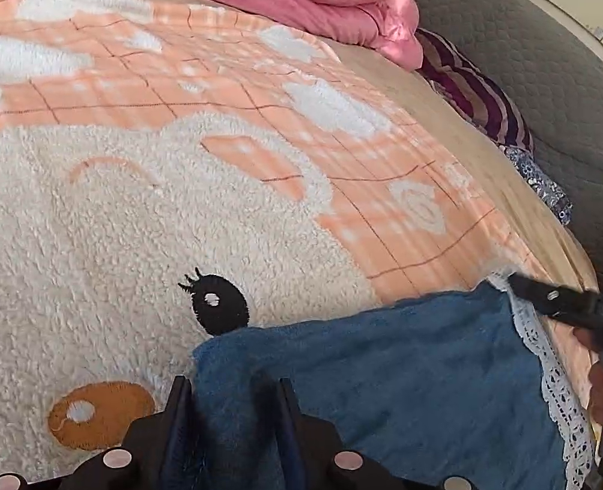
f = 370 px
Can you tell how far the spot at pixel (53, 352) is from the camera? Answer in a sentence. The spot at pixel (53, 352) sits about 100 mm away.
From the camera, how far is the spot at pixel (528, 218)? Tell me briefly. About 587 mm from the camera.
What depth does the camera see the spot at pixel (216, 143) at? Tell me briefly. Around 219 mm.
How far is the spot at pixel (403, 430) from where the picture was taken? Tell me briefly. Close to 140 mm.
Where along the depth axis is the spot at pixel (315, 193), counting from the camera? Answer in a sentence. The depth is 237 mm.
